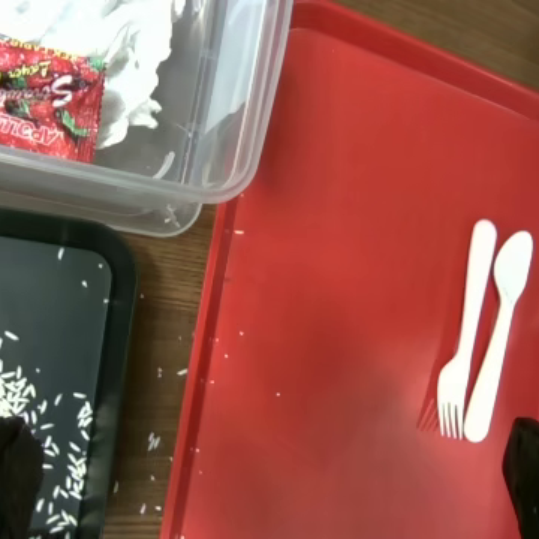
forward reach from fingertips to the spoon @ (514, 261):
25.8 cm
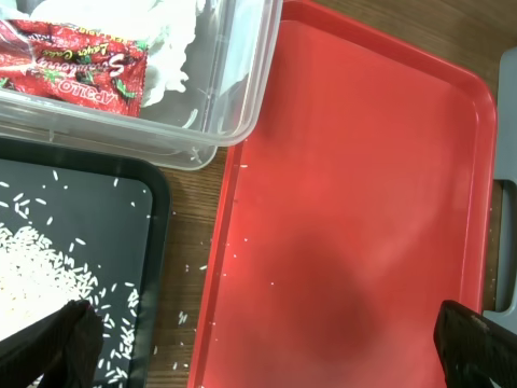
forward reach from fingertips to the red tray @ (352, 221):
21.7 cm
